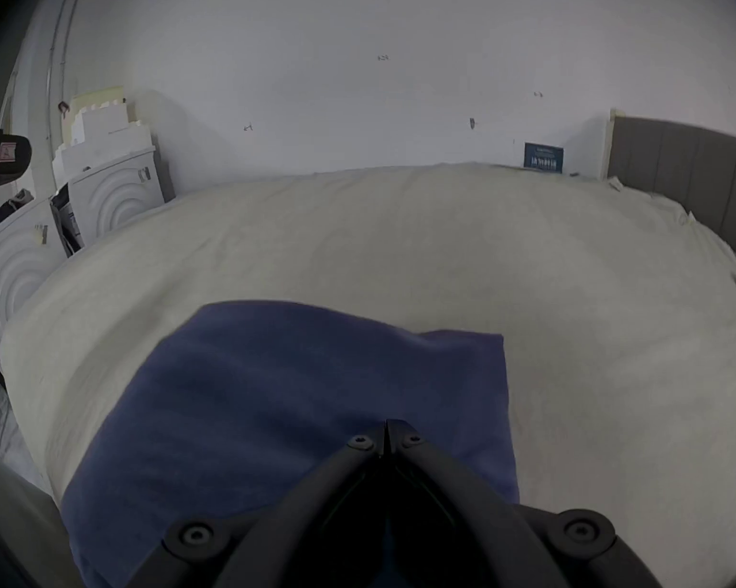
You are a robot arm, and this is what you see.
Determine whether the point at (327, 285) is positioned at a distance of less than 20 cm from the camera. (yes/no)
no
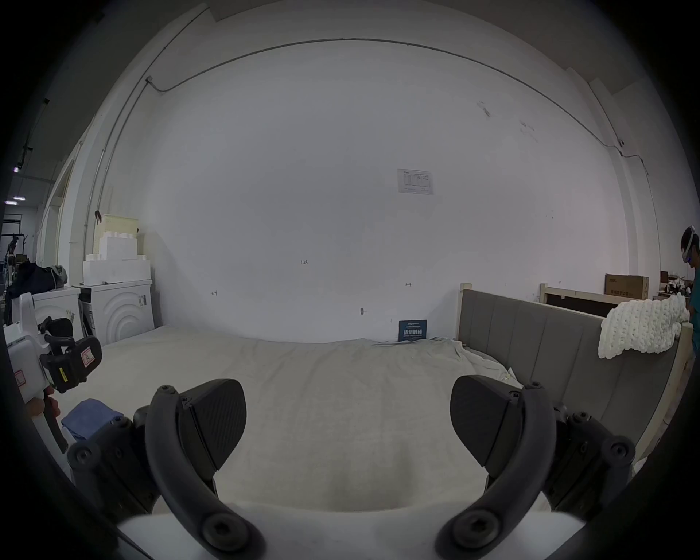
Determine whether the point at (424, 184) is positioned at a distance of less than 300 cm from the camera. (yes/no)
yes
